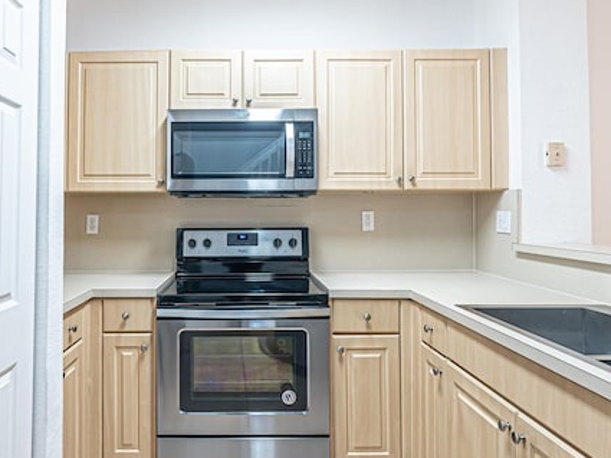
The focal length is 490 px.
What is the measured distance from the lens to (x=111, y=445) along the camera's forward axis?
199 centimetres

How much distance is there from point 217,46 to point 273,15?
1.14 ft

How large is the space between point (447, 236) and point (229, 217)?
47.2 inches

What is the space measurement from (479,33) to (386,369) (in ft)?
6.07

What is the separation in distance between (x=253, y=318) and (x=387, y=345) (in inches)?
23.2

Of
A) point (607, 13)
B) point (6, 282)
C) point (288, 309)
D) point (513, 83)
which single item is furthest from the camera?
point (607, 13)

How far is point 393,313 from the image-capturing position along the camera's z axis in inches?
85.2

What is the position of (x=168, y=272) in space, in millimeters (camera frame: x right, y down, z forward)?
(-752, 237, 2619)

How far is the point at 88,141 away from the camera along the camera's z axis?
2.29 metres

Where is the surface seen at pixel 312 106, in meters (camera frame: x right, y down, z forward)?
(0.03, -0.59, 2.43)

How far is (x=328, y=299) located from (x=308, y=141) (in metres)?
0.75

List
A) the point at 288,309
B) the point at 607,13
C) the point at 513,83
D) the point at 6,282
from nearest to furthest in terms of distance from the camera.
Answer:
the point at 6,282 → the point at 288,309 → the point at 513,83 → the point at 607,13

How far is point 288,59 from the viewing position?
241 centimetres

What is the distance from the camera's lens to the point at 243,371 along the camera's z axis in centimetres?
203

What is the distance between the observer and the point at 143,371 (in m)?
2.01

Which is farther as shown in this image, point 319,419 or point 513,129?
point 513,129

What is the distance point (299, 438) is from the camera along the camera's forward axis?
6.72 ft

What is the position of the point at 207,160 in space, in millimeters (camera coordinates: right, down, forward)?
(-465, -325, 2281)

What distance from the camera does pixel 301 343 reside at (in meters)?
2.07

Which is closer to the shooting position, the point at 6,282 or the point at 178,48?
the point at 6,282

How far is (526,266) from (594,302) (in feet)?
1.55

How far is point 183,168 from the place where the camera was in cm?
227

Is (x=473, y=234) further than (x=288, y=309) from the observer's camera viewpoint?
Yes
